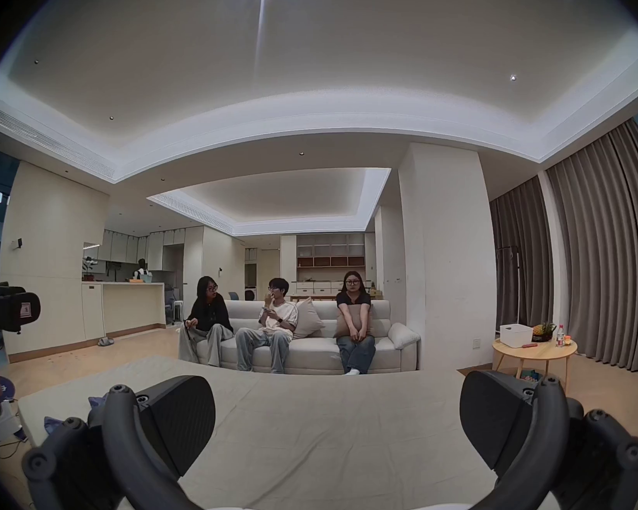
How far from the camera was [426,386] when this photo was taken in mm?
819

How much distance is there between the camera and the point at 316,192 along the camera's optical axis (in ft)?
13.72

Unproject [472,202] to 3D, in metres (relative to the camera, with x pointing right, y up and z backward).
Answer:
(1.500, 0.546, -1.785)

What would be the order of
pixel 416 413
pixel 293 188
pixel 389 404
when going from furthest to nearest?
1. pixel 293 188
2. pixel 389 404
3. pixel 416 413

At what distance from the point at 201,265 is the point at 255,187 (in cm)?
241.0

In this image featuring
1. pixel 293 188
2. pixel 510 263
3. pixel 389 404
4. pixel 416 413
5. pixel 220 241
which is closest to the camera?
pixel 416 413

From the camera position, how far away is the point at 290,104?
1.86 meters

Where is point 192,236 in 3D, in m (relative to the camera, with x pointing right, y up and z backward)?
(-3.175, 0.506, -4.954)

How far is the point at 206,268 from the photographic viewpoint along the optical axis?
16.440 ft

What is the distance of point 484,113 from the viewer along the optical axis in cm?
157.7

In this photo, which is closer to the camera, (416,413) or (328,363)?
(416,413)

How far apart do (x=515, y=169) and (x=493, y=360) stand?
2407 mm

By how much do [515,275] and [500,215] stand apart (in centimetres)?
110.6

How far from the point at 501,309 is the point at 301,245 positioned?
16.625 feet

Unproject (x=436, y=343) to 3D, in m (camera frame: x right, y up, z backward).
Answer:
(1.049, -0.783, -1.680)

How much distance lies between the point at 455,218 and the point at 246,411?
2.14m

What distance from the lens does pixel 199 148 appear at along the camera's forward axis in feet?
6.62

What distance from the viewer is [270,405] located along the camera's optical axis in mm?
754

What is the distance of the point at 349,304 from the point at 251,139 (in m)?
2.00

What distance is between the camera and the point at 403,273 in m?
3.75

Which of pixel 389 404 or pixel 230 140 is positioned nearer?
pixel 389 404

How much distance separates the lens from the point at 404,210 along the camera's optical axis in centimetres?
233.5

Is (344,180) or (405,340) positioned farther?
(344,180)
